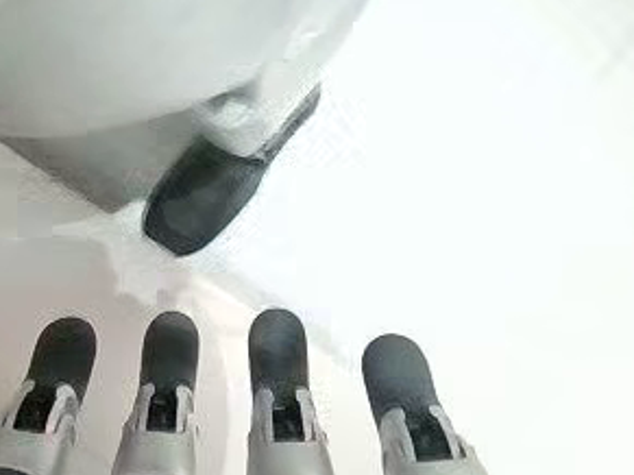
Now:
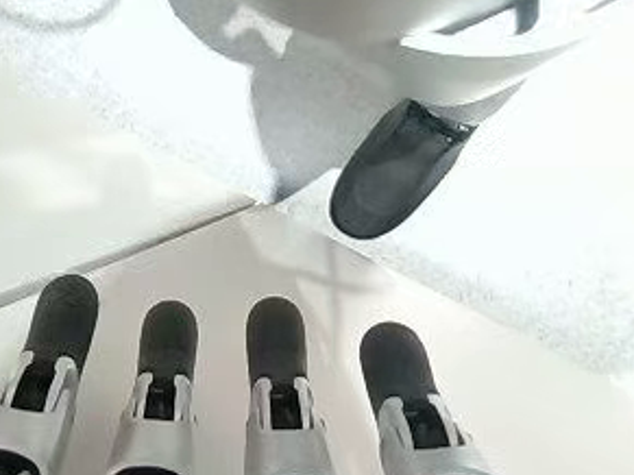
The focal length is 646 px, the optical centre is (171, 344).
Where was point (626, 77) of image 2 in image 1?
[405, 114]
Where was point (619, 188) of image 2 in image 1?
[397, 214]
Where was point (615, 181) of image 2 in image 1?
[393, 208]
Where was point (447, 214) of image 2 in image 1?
[251, 225]
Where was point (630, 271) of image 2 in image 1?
[404, 290]
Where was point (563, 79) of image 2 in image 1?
[353, 110]
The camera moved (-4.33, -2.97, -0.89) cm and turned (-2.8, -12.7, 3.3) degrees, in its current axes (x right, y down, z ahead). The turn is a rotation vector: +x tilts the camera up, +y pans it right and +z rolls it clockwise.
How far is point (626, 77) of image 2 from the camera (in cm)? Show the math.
In image 1: (405, 114)
Lens distortion: small
With the camera's turn undone = (405, 114) rotated by (2.8, 12.7, -3.3) degrees = (574, 29)
Shift in x = 574 - 626 = -52 px
Pixels from centre = 574 - 171 = 403 px
Depth = (focal length * move right - pixels from centre * move ahead) / shift = (646 * (-4.33) - 403 * (-0.89)) / (-52) = (-2797.18 - (-358.67)) / (-52) = -2438.51 / (-52) = 46.9 cm
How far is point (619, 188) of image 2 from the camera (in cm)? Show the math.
In image 1: (397, 214)
Lens distortion: small
With the camera's turn undone = (397, 214) rotated by (2.8, 12.7, -3.3) degrees = (568, 145)
Shift in x = 568 - 619 = -51 px
Pixels from centre = 568 - 171 = 397 px
Depth = (focal length * move right - pixels from centre * move ahead) / shift = (646 * (-4.33) - 397 * (-0.89)) / (-51) = (-2797.18 - (-353.33)) / (-51) = -2443.85 / (-51) = 47.9 cm
